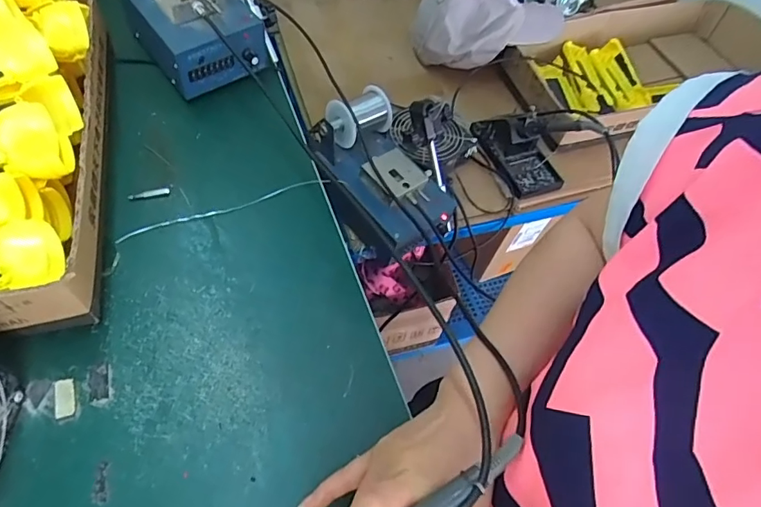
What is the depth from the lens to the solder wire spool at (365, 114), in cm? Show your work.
Edges: (331, 127), (390, 103)
Actual size across the view ≈ 8.7 cm
Apparent size = √((390 - 331)² + (127 - 103)²) = 64 px
Focal length ≈ 490 px
Distance = focal length · actual size / apparent size = 490 · 8.7 / 64 = 66.6 cm
